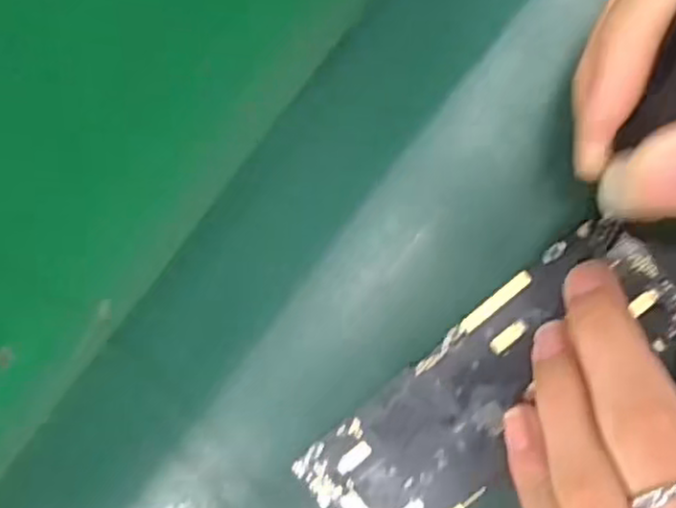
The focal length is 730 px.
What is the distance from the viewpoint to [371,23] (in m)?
0.228

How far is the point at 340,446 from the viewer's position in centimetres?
22.4

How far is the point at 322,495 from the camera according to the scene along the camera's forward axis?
0.225 meters

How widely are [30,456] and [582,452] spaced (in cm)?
18.5

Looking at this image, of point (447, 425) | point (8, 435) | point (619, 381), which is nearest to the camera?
point (619, 381)

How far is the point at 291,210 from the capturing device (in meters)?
0.237

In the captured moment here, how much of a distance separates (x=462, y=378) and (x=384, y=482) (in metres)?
0.040

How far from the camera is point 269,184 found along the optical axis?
236 millimetres

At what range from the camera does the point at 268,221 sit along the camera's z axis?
0.778ft

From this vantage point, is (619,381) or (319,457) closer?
(619,381)

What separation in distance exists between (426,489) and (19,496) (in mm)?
139

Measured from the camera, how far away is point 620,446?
16.2cm

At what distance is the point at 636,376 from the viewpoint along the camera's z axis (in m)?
0.166

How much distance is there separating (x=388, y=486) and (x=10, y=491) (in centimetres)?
13.0

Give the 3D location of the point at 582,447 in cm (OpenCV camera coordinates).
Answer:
(6.2, 4.9, 17.2)

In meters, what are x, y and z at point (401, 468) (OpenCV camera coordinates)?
(0.020, 0.066, 0.219)

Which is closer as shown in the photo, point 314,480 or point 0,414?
point 314,480

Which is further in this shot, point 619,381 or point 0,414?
point 0,414

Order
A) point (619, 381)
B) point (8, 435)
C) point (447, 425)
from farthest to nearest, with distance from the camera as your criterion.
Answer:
point (8, 435) → point (447, 425) → point (619, 381)

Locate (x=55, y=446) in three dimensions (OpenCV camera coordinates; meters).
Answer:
(-0.092, 0.065, 0.258)

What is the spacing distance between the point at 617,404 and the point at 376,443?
0.082 m

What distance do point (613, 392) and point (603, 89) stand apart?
0.073 m

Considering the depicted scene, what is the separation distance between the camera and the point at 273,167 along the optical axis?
0.235 meters
